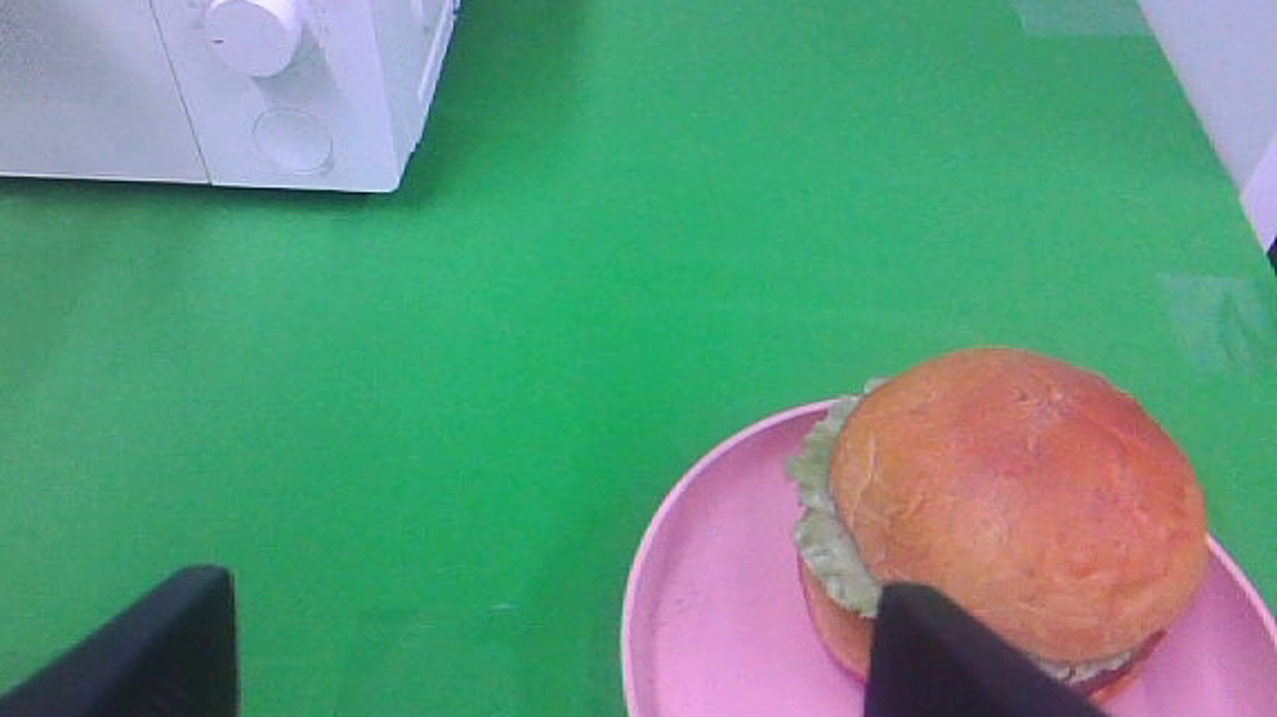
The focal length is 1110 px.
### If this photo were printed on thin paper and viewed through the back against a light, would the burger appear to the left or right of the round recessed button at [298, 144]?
left

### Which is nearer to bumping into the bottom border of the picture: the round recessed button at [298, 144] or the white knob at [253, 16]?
the round recessed button

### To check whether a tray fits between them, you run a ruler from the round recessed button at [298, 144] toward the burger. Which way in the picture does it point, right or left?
right

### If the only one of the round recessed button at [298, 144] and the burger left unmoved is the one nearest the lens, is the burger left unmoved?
yes

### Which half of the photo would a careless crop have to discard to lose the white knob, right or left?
left

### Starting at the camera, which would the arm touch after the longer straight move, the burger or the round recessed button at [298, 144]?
the round recessed button

